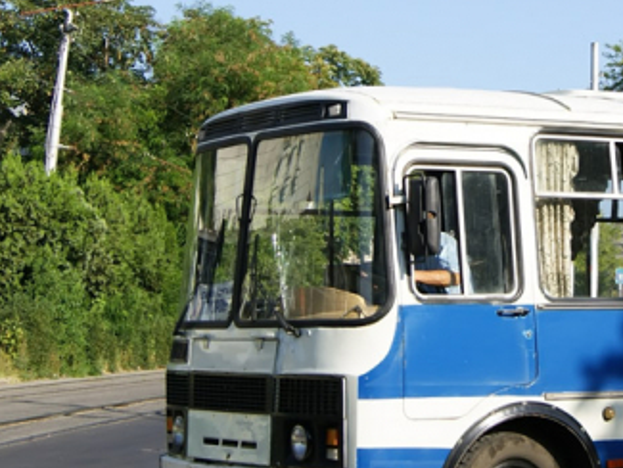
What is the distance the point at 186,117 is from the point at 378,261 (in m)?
51.3

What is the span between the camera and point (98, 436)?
2158 cm

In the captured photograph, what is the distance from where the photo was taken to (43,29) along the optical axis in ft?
220

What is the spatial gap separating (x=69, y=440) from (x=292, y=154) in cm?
1184

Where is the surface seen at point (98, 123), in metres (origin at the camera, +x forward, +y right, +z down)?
(60.01, -7.28, -3.82)

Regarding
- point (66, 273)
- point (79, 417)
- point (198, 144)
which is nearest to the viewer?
point (198, 144)

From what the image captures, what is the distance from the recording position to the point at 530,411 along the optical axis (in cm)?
935

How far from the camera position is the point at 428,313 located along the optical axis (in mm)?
9213

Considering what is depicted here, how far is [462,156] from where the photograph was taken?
9.54 meters

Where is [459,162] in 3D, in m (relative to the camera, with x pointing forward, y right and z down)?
(9.53, 0.82, -0.40)

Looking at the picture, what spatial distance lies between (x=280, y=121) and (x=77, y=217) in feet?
106

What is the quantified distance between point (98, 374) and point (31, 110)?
24.9 meters

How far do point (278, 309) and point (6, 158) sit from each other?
32246 mm

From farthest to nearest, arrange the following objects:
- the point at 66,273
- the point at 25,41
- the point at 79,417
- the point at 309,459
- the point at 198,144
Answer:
the point at 25,41 → the point at 66,273 → the point at 79,417 → the point at 198,144 → the point at 309,459

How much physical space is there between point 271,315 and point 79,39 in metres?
60.0

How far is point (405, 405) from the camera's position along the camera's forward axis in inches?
356

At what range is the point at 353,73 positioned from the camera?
72.8 m

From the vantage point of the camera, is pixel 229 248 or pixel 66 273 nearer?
pixel 229 248

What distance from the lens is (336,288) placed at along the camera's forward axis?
9351 mm

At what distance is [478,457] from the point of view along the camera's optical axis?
30.3ft

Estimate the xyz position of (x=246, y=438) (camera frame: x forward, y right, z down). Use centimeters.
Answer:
(957, -35, 111)

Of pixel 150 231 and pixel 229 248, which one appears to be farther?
pixel 150 231
